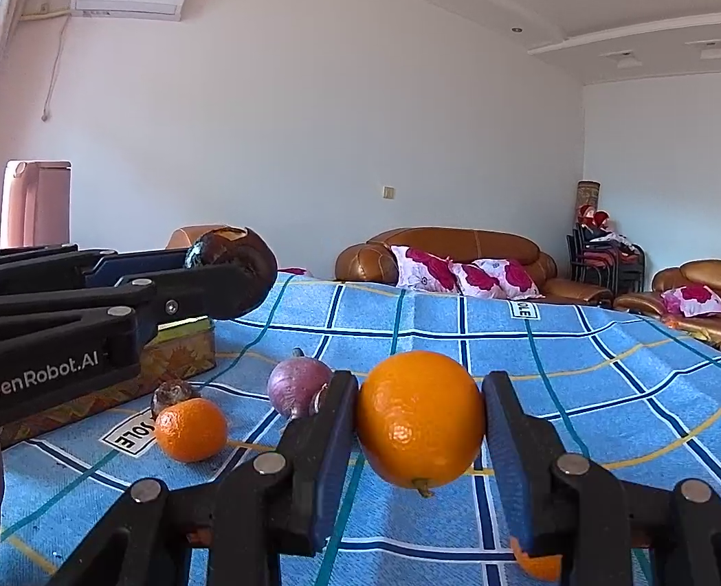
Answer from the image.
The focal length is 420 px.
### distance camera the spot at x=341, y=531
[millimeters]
Estimated at 189 mm.

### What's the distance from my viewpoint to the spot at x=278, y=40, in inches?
The camera is 97.4 in from the spot at x=278, y=40.

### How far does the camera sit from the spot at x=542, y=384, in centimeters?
36.5 cm or so.

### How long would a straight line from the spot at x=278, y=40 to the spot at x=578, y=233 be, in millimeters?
Just about 3190 mm.

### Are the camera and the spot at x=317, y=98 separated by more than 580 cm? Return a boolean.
false

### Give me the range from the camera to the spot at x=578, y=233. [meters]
Approximately 3.703 m.

